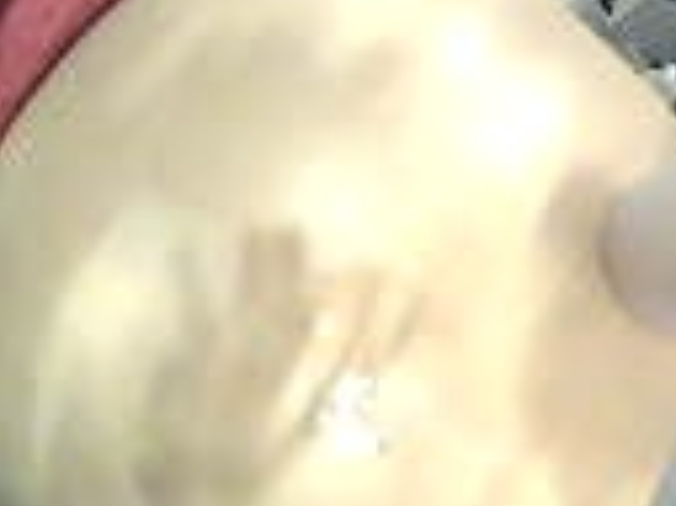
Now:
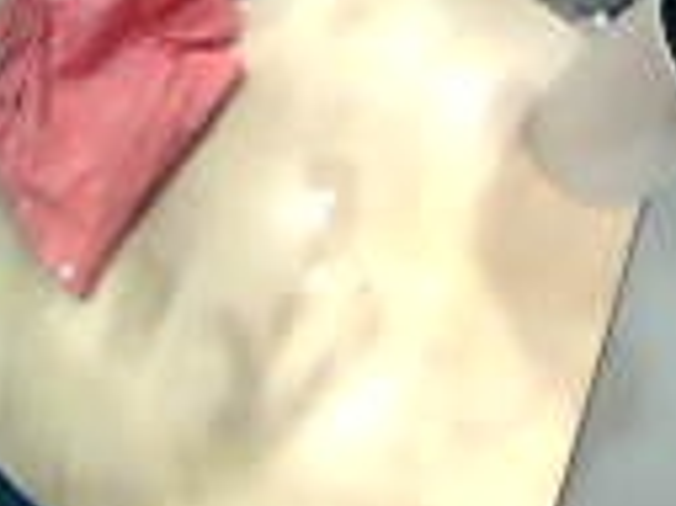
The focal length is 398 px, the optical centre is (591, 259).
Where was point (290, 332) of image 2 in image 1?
[282, 486]
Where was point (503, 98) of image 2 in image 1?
[573, 182]
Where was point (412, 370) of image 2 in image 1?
out of view
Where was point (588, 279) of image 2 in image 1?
[648, 425]
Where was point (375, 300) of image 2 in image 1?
[390, 457]
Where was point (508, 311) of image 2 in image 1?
[552, 468]
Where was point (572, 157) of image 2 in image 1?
[660, 297]
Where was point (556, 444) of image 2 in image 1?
out of view
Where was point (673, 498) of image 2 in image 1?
out of view
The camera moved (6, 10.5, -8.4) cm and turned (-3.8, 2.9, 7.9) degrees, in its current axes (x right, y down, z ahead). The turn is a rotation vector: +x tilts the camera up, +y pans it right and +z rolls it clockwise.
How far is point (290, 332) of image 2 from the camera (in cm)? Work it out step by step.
In image 1: (282, 486)
Lens distortion: too large to triangulate
Depth by eye ≈ 28.6 cm
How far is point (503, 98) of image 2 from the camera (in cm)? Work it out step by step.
In image 1: (573, 182)
Lens distortion: too large to triangulate
Depth by eye ≈ 43.2 cm
